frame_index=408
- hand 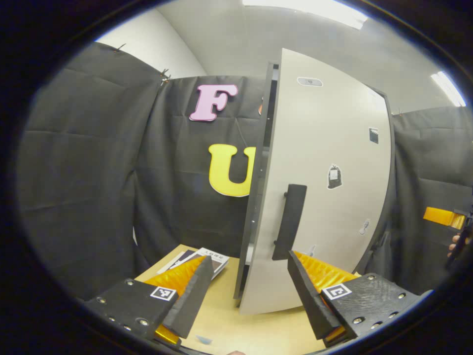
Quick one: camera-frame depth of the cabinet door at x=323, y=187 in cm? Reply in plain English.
Roughly 31.5 centimeters from the viewpoint.
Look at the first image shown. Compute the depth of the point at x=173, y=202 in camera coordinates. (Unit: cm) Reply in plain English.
The camera is 93.2 centimeters from the point at x=173, y=202.
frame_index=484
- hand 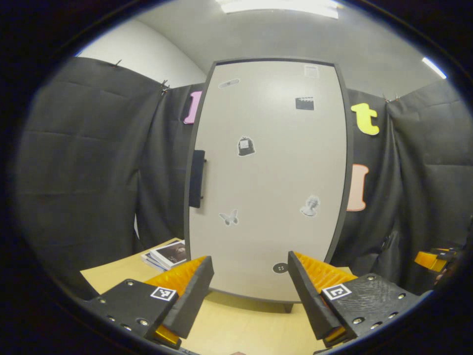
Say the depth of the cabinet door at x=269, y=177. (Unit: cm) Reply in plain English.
It's 33.7 centimeters away.
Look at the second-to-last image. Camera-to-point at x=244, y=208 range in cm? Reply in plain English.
Roughly 86.8 centimeters.
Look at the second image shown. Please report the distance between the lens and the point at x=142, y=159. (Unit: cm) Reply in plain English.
It's about 109.0 centimeters away.
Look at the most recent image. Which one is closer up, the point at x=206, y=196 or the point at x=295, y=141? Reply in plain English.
The point at x=295, y=141 is closest.
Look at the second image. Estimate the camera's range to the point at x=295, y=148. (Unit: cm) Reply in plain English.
It's about 32.0 centimeters away.
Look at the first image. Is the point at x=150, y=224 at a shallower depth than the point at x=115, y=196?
No.
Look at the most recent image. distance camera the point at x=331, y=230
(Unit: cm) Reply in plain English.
The camera is 29.1 centimeters from the point at x=331, y=230.
